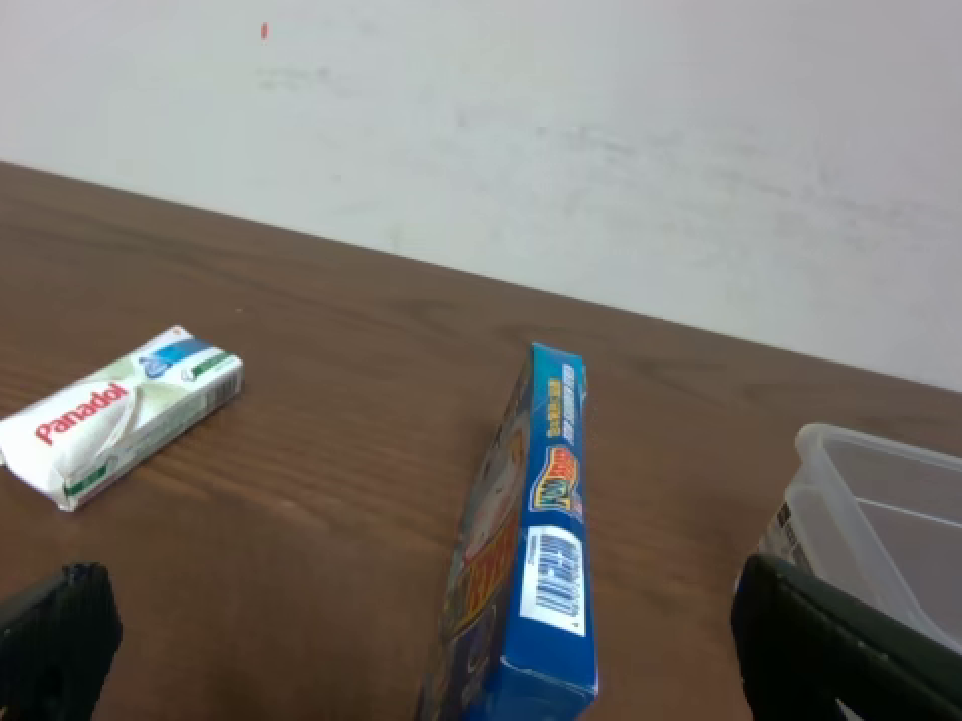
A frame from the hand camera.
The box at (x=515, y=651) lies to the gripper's right.
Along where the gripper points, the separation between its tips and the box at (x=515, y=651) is 0.040 metres.
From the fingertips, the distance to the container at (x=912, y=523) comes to 0.330 metres.
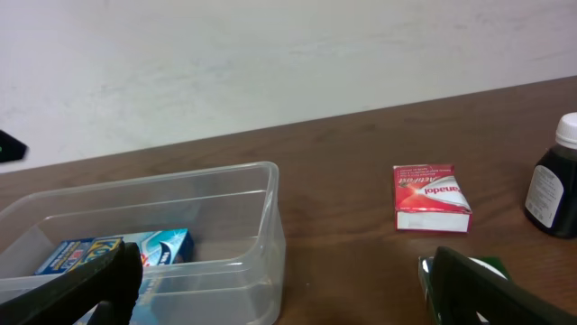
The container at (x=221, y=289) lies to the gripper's left.
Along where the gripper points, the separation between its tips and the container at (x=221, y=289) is 0.081 metres.
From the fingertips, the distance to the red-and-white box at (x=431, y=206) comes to 0.248 metres.
